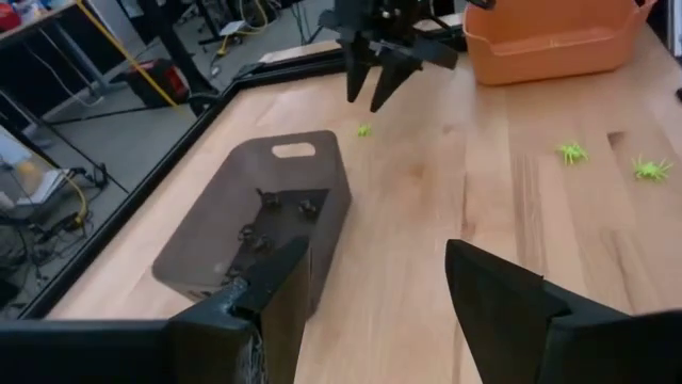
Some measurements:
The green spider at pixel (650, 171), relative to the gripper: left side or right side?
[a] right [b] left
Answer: [a] right
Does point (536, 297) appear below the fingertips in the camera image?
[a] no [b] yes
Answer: [b] yes
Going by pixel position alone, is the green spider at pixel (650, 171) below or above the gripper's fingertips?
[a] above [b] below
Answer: [a] above
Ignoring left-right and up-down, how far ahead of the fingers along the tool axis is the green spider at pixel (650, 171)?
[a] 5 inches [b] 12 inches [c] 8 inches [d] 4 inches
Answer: [c] 8 inches
